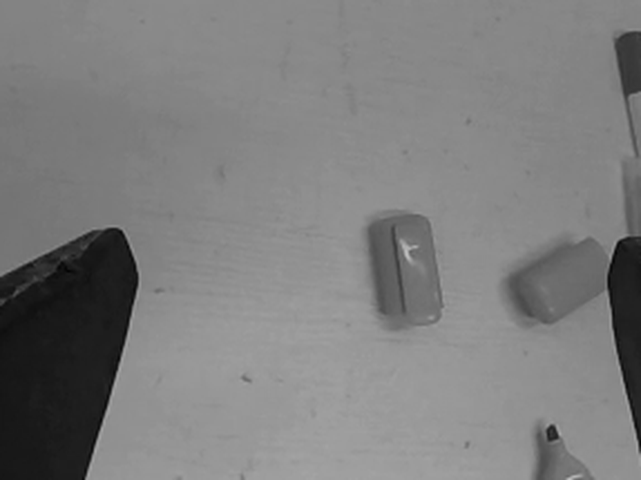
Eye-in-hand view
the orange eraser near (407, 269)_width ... 2.4 cm
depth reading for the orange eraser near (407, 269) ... 35.2 cm
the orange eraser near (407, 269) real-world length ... 4.6 cm
